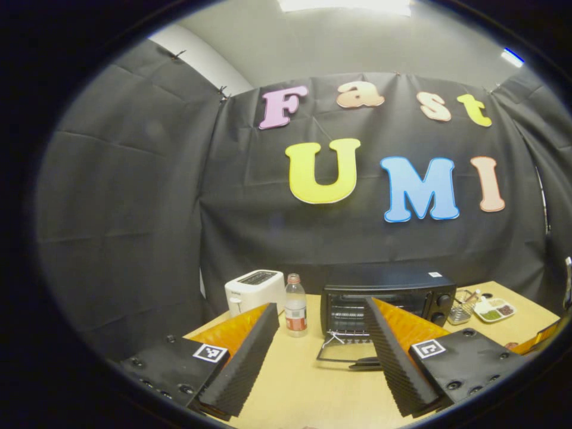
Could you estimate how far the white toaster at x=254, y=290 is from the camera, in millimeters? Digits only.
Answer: 518
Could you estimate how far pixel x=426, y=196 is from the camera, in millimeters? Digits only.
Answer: 654
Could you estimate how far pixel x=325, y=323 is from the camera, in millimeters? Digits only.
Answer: 437
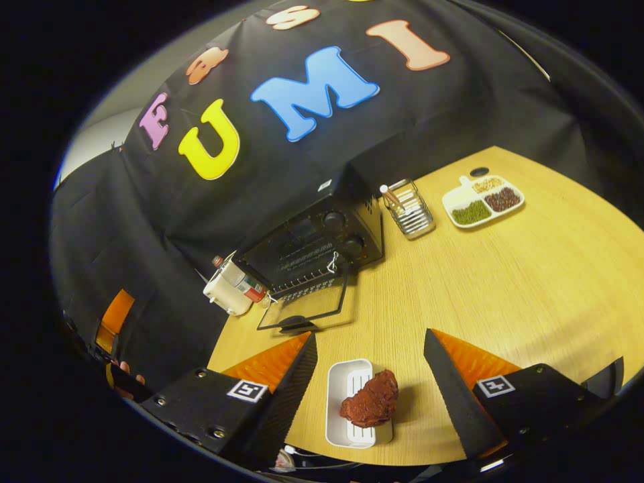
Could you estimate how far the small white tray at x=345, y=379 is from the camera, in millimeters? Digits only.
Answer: 234
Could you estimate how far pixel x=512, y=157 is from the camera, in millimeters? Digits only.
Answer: 364
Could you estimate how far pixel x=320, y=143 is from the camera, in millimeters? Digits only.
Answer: 616
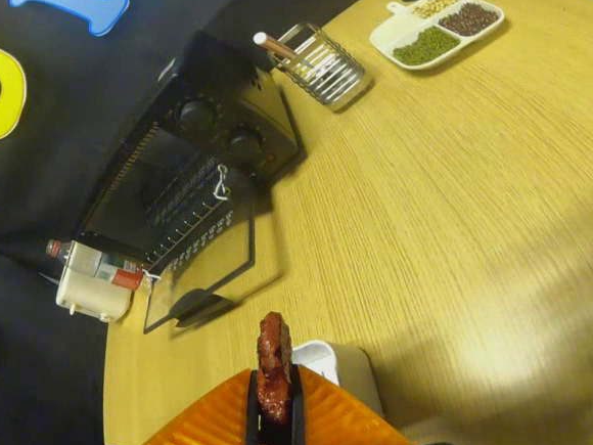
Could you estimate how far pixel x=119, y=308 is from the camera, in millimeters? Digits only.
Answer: 632
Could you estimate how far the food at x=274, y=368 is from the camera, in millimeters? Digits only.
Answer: 108
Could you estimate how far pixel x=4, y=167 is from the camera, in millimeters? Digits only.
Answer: 614
